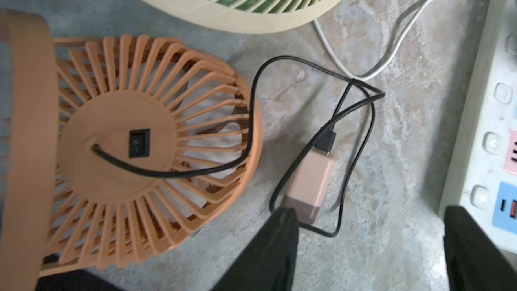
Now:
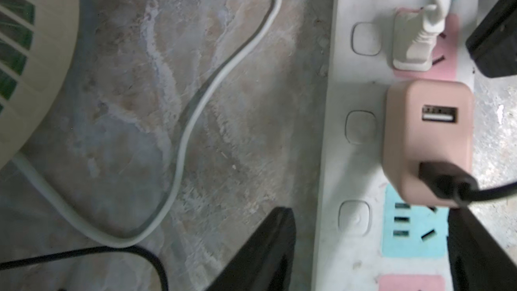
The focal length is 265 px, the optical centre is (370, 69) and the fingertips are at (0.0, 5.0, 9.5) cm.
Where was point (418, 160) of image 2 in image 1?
out of view
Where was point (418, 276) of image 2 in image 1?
out of view
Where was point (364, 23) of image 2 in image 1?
out of view
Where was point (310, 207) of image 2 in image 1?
[459, 94]
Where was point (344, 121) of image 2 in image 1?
[505, 39]
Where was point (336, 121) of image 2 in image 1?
[501, 38]
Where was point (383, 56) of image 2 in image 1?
out of view
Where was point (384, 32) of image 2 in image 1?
out of view
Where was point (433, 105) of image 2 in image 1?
out of view
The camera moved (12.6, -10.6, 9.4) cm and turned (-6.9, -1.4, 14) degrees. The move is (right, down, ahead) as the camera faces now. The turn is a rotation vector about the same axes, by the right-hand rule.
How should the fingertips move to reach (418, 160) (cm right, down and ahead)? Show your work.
In image 1: out of view, so can't triangulate
Depth by eye: about 9.2 cm
Right of the camera: about 1.7 cm
Down from the camera: about 3.0 cm
From the fingertips = (right, down, depth) - fingertips = (1.7, 3.0, 9.2) - (0.0, 5.0, 9.5) = (1.7, -2.0, -0.3) cm
Is that point where the fingertips would close? no
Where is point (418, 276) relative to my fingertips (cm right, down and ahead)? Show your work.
In image 1: out of view, so can't triangulate
Depth by eye: about 13.2 cm
Right of the camera: about 2.4 cm
Down from the camera: about 9.7 cm
From the fingertips = (right, down, depth) - fingertips = (2.4, 9.7, 13.2) - (0.0, 5.0, 9.5) = (2.4, 4.7, 3.7) cm
Is that point where the fingertips would close? no
